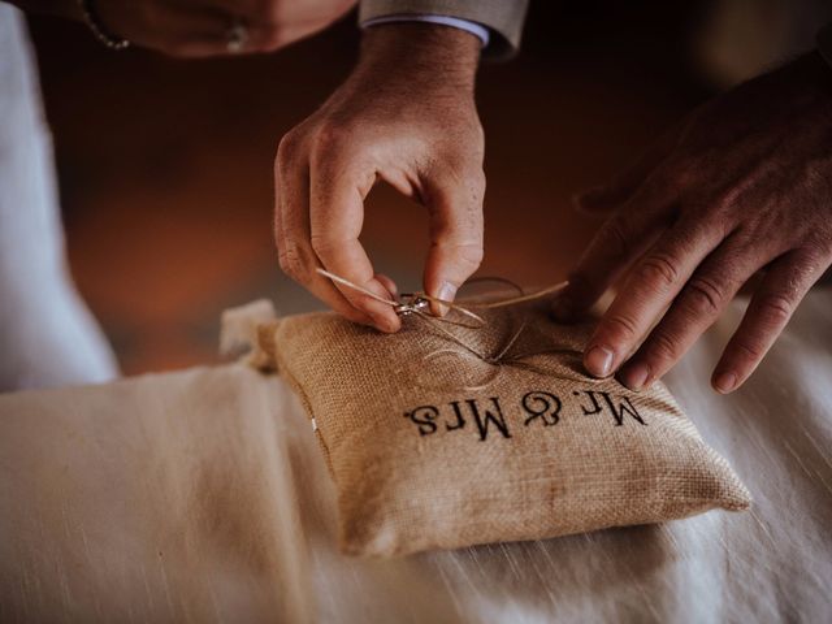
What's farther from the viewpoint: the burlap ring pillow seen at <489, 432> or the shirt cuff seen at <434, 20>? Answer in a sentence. In this photo, of the burlap ring pillow seen at <489, 432> and the shirt cuff seen at <434, 20>, the more distant one is the shirt cuff.
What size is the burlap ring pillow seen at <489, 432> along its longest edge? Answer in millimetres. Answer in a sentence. The real-world length of the burlap ring pillow seen at <489, 432> comes to approximately 207 millimetres.
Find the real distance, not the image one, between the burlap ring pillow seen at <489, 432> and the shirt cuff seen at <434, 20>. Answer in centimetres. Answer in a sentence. The estimated distance from the shirt cuff seen at <434, 20> to the burlap ring pillow seen at <489, 432> is 21.3 centimetres.
